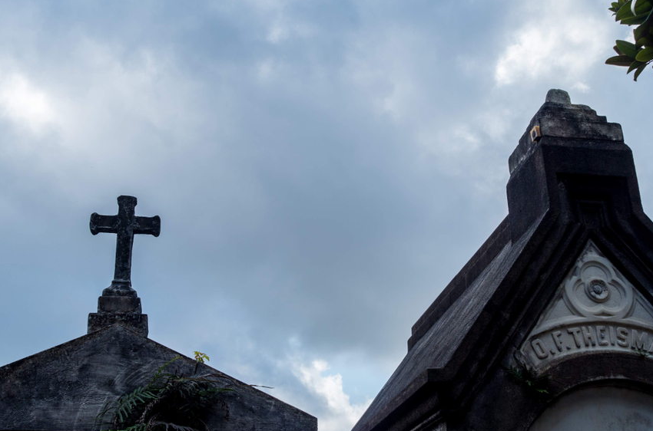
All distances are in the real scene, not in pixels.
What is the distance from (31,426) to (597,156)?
4724 mm

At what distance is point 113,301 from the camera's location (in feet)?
17.4

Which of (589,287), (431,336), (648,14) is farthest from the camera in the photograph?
(431,336)

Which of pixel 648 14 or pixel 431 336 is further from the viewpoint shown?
pixel 431 336

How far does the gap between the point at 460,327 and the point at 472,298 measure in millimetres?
850

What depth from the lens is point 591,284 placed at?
4987 millimetres

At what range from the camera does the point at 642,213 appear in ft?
17.4

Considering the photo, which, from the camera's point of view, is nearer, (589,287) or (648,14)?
(648,14)

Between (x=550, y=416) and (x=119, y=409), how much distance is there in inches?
116

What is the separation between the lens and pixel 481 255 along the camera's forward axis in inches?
274

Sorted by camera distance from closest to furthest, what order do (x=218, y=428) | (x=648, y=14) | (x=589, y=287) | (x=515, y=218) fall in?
(x=648, y=14)
(x=218, y=428)
(x=589, y=287)
(x=515, y=218)

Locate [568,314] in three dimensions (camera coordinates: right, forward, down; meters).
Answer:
(1.85, 4.86, 0.76)

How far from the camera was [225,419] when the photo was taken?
13.6 ft

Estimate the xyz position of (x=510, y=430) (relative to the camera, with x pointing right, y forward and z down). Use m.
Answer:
(1.27, 4.41, 1.49)

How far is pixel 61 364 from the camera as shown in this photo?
4130 mm

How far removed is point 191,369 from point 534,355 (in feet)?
8.05

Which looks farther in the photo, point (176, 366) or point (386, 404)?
point (386, 404)

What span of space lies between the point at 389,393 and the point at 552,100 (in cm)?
331

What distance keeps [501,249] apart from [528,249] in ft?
4.61

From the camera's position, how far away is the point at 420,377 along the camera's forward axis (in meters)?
4.55

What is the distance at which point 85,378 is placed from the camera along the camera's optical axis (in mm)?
4113

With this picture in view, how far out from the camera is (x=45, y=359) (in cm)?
412

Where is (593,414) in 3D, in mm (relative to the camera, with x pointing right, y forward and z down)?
(1933, 4618, 1442)
